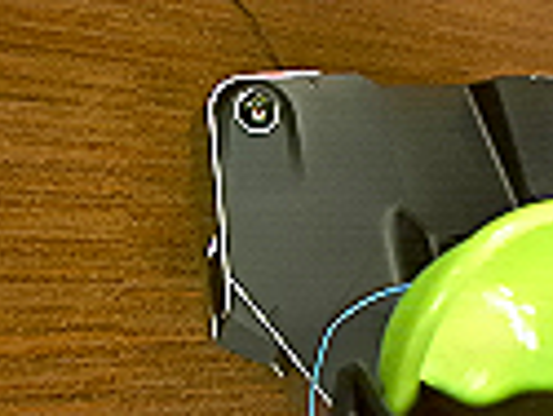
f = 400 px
If I'm looking through this camera, how far away is point (126, 236)? -> 72.5cm
From this vantage point, how far off is point (378, 254)? -> 46.2cm
Say how far point (316, 19) is from point (378, 254). -> 59.4cm
From where this photo was taken, how far away is point (378, 37)? -> 87.0cm
